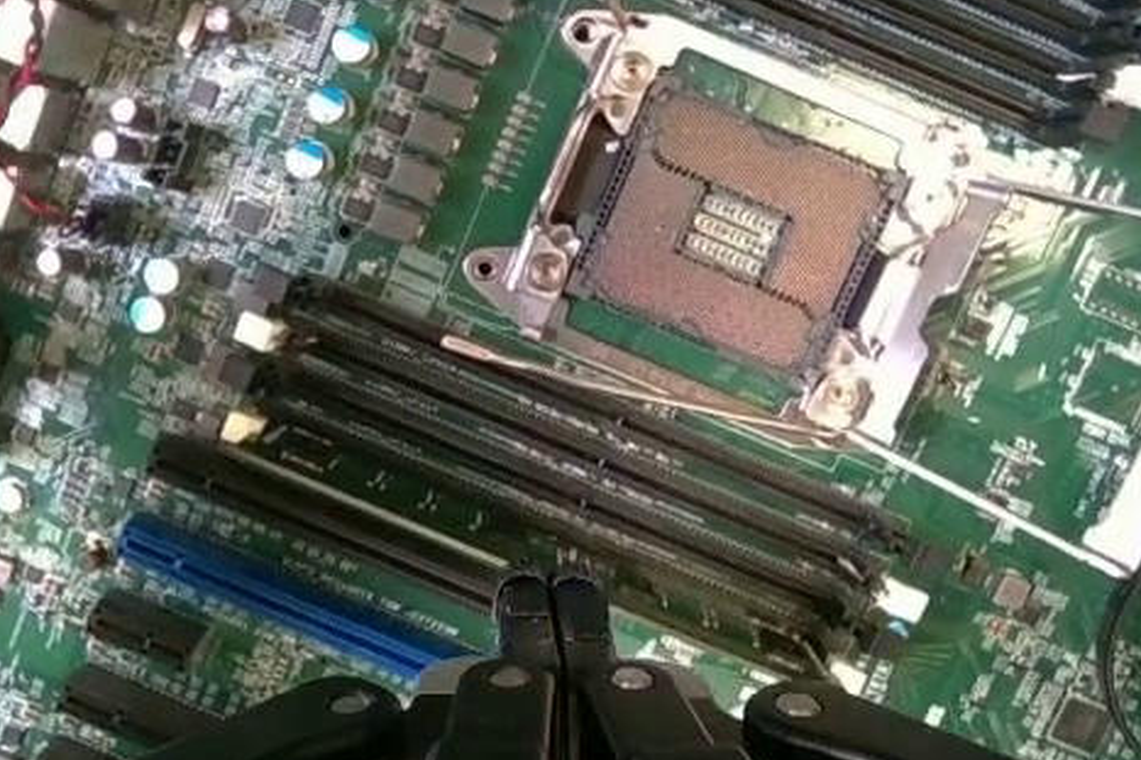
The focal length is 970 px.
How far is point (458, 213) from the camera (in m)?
0.214
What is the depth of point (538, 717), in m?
0.098
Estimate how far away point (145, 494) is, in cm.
22.6
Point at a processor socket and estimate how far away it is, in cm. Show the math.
Pixel: (731, 235)
Edges: (612, 182), (855, 286)
Apparent span = sqrt((855 - 612)^2 + (286 - 182)^2) = 264 px
True span ≈ 5.8 cm
Distance = focal length * true span / apparent span = 970 * 5.8 / 264 = 21.3 cm
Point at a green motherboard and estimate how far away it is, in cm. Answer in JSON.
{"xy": [1068, 333], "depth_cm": 21.1}
